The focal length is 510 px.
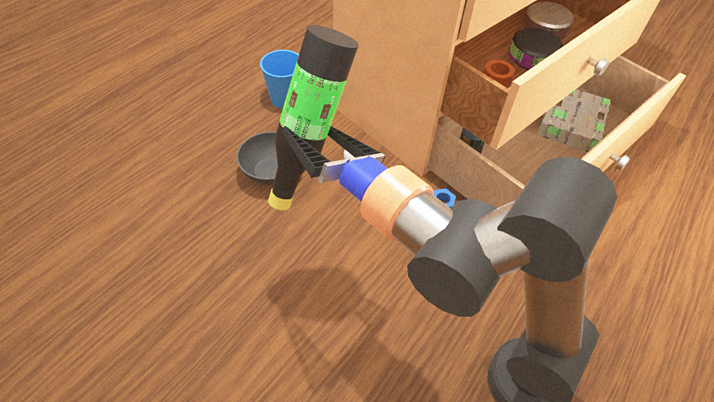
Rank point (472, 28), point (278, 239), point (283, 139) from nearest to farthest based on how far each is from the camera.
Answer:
point (283, 139) < point (472, 28) < point (278, 239)

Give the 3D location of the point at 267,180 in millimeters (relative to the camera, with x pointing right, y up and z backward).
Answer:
(-149, 34, -843)

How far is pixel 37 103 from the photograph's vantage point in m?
0.99

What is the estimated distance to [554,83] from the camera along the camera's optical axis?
2.486 ft

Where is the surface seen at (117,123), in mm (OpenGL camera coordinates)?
(-454, 147, -964)

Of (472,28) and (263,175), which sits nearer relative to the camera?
(472,28)

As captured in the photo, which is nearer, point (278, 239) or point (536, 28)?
point (278, 239)

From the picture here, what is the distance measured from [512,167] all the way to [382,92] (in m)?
0.28

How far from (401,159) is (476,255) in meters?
0.49

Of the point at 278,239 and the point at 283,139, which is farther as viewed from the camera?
the point at 278,239

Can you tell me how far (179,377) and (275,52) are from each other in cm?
60.8

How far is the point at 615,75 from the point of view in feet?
3.29

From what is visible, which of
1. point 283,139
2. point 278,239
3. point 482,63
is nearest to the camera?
point 283,139

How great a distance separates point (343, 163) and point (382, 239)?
0.30 metres

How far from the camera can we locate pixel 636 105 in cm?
100.5

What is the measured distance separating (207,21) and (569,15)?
782 mm

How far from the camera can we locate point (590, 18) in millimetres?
983

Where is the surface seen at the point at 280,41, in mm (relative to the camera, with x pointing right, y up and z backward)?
(-172, 361, -1148)

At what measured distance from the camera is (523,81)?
0.67m

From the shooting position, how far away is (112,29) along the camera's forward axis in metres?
1.15

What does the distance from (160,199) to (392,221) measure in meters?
0.51

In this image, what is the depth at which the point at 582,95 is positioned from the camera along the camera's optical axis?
1.01 m

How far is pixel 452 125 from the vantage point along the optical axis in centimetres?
96.0
